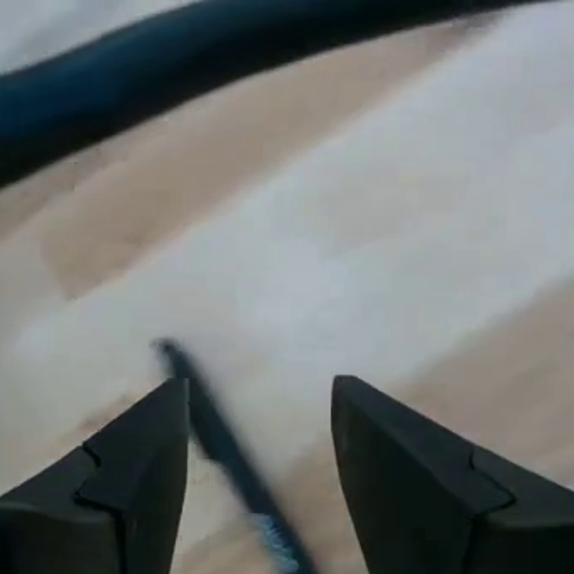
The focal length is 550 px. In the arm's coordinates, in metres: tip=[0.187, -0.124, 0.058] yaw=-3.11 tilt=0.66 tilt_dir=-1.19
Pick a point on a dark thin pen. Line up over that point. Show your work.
Dark thin pen: at (235, 473)
Going straight down, the gripper lands at: (303, 425)
Gap right in the image ≈ -0.022 m
Gap up in the image ≈ -0.015 m
Image right, in the arm's axes = (cos(yaw), sin(yaw)) = (cos(-3.11), sin(-3.11)) = (-1.000, -0.032)
Image up, in the arm's axes = (-sin(yaw), cos(yaw)) = (0.032, -1.000)
Move = gap right × image right + gap up × image up = -0.022 × (-1.000, -0.032) + (-0.015) × (0.032, -1.000) = (0.022, 0.016) m
New position = tip + move = (0.187, -0.124) + (0.022, 0.016) = (0.209, -0.108) m
Distance to move = √(0.022² + 0.016²) = 0.027 m
Lined up before moving (within 0.02 m)? 0.027 ≥ 0.02, so no
